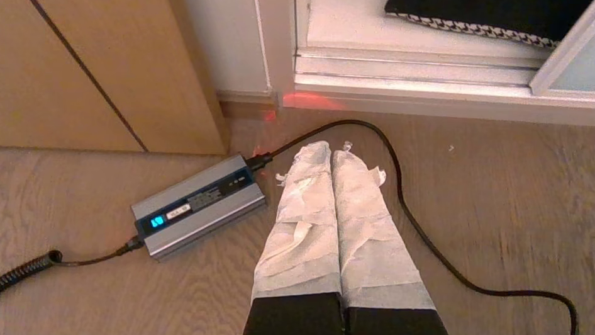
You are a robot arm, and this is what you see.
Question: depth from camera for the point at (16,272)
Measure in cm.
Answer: ~71.9cm

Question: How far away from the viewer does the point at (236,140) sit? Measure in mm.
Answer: ~855mm

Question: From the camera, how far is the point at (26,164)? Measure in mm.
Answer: ~845mm

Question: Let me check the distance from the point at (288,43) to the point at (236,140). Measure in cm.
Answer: ~24.0cm

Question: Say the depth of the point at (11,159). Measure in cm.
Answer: ~85.2cm

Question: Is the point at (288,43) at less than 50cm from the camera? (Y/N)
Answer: N

